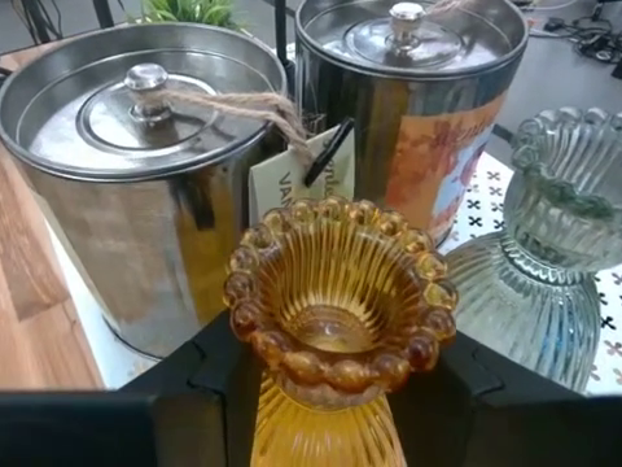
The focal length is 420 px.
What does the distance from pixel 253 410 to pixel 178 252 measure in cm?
4.6

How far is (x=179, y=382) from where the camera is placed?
60mm

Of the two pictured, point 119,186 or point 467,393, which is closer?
point 467,393

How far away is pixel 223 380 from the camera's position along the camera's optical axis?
62mm

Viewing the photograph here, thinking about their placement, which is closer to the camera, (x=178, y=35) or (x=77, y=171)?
(x=77, y=171)

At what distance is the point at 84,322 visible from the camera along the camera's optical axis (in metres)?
0.153

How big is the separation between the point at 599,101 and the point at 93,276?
232.8cm

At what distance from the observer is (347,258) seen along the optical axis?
9.5 centimetres

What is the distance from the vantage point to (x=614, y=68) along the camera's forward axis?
2.131 meters

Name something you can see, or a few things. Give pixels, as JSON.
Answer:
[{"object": "ribbed amber glass candle holder", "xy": [334, 311]}, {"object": "clear ribbed glass holder", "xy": [572, 234]}]

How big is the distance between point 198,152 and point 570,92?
2315mm

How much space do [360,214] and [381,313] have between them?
22mm

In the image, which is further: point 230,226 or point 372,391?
point 230,226

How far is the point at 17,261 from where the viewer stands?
32.9 centimetres

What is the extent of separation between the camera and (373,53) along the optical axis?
0.411 feet

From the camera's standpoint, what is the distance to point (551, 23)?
2.379m

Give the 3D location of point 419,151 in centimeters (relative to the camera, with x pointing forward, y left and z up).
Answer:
(14.1, -3.5, 2.7)

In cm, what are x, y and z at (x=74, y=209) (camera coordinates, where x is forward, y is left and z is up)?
(9.4, 5.5, 0.6)
